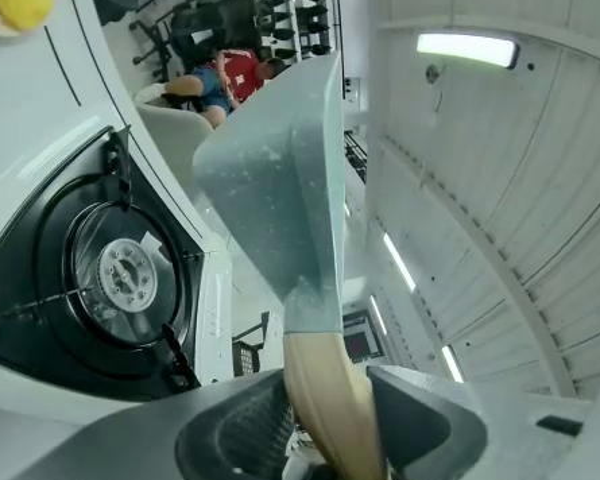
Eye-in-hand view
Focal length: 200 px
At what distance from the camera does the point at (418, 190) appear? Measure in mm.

~2813 mm

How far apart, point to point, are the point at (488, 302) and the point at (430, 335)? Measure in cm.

~149.7 cm

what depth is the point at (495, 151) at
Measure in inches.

~52.5 in

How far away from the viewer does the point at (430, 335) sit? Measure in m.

~2.863 m

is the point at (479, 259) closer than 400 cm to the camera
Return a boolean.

true

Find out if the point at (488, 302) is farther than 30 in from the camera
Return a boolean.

true

